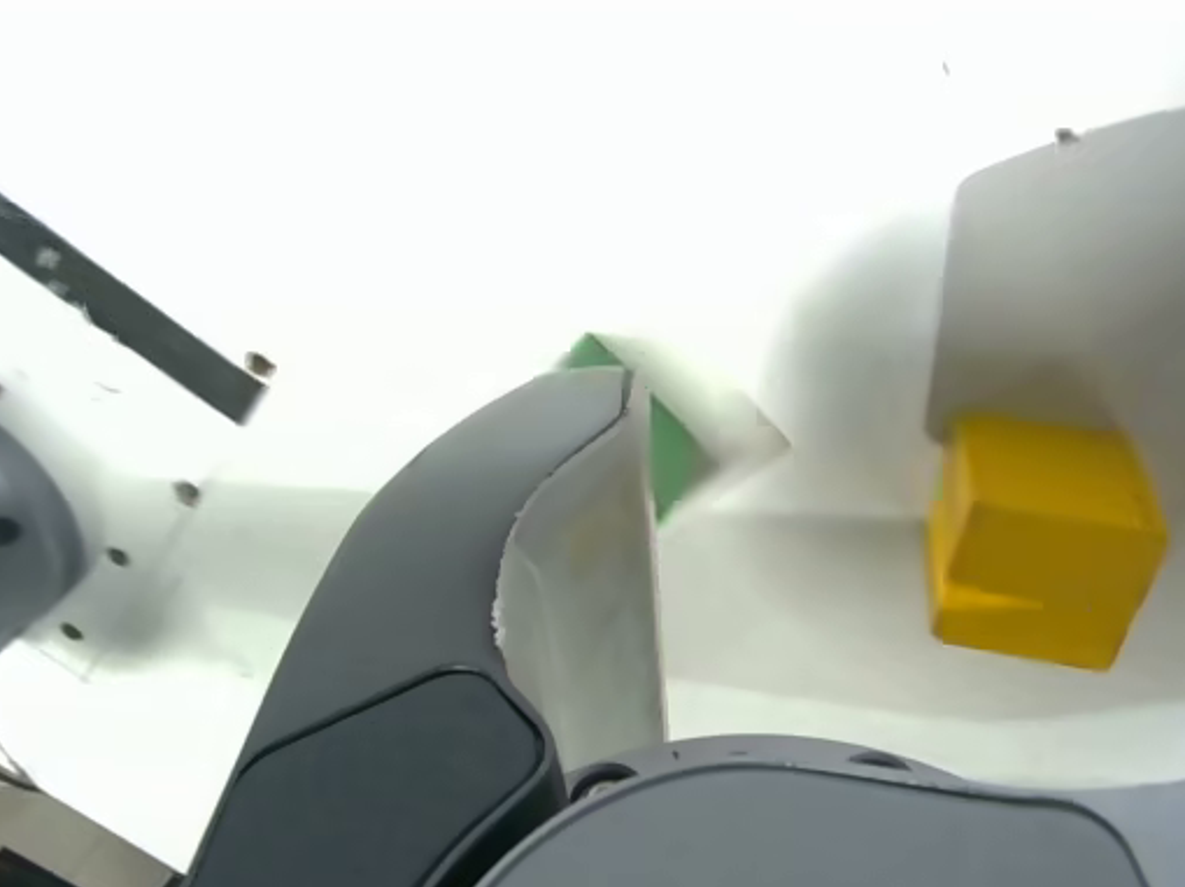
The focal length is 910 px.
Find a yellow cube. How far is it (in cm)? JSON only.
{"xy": [1046, 520], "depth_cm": 18.2}
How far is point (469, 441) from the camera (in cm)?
10.1
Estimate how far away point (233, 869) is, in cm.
6.3
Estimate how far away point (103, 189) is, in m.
0.24
